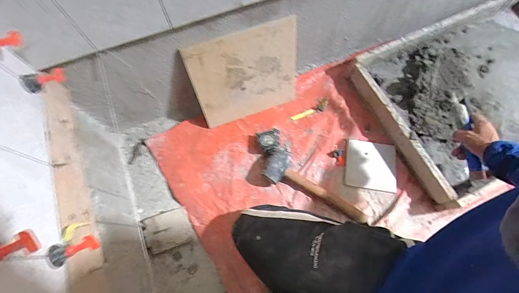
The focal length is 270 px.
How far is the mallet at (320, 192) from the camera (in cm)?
77.0
